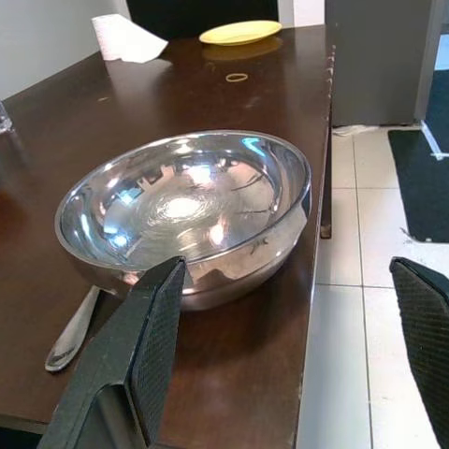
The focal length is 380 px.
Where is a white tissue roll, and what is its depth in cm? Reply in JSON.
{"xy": [125, 38], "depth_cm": 91.0}
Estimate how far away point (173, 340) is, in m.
0.092
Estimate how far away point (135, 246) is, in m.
0.268
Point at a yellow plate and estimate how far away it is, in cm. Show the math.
Pixel: (239, 33)
Endpoints: (199, 40), (281, 26)
Apparent size = sqrt((281 - 199)^2 + (40 - 26)^2) = 83 px
Physical size: about 20.3 cm
Depth = focal length * physical size / apparent size = 380 * 20.3 / 83 = 92.9 cm
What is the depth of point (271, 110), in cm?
52.7
